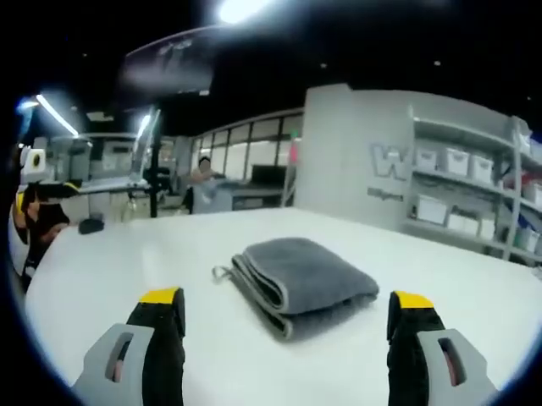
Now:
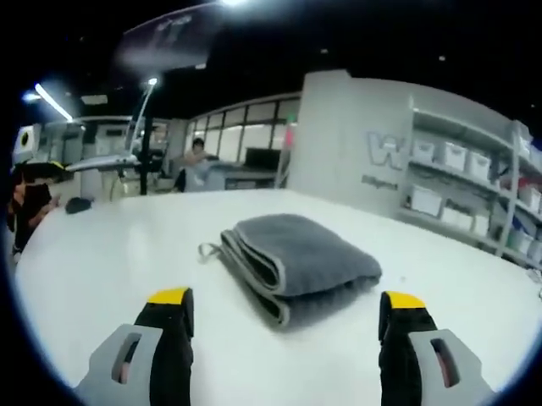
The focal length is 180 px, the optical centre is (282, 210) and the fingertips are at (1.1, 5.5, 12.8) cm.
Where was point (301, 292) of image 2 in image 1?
[302, 310]
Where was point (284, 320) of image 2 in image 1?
[288, 335]
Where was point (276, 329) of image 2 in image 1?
[281, 343]
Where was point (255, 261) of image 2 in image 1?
[262, 284]
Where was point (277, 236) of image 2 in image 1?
[282, 260]
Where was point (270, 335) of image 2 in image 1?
[276, 348]
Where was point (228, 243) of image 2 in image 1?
[238, 266]
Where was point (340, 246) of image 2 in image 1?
[340, 267]
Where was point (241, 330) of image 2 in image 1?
[252, 343]
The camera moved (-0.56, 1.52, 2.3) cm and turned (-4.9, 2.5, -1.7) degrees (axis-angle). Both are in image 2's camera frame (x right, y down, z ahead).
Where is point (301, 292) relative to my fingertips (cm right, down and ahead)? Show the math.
In image 1: (302, 310)
Lens distortion: too large to triangulate
Depth by eye ≈ 14.2 cm
Right of the camera ≈ 1.6 cm
Down from the camera ≈ 7.0 cm
Offset = (right, down, depth) - fingertips = (1.6, 7.0, 14.2) - (1.1, 5.5, 12.8) = (0.5, 1.5, 1.4) cm
Between the fingers? maybe
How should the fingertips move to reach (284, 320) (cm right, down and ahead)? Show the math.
In image 1: (288, 335)
Lens distortion: too large to triangulate
Depth by eye ≈ 13.5 cm
Right of the camera ≈ 0.2 cm
Down from the camera ≈ 9.5 cm
Offset = (right, down, depth) - fingertips = (0.2, 9.5, 13.5) - (1.1, 5.5, 12.8) = (-0.9, 4.0, 0.7) cm
Between the fingers? no
